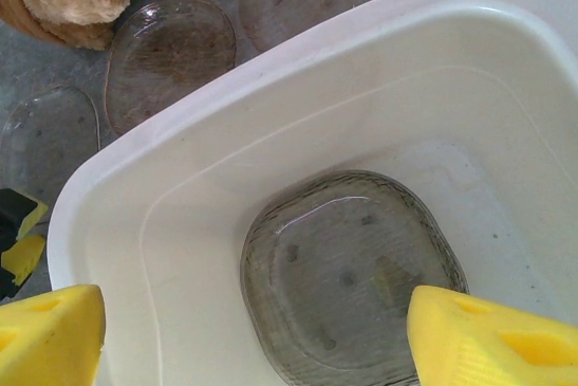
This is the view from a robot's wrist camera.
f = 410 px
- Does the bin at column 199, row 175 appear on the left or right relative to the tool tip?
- left
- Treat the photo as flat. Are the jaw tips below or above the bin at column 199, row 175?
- below
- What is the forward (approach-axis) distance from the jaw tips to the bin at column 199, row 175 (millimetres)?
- 125 millimetres
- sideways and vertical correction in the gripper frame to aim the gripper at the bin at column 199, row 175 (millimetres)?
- left 31 millimetres, then down 37 millimetres
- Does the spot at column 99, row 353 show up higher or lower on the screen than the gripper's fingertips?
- lower
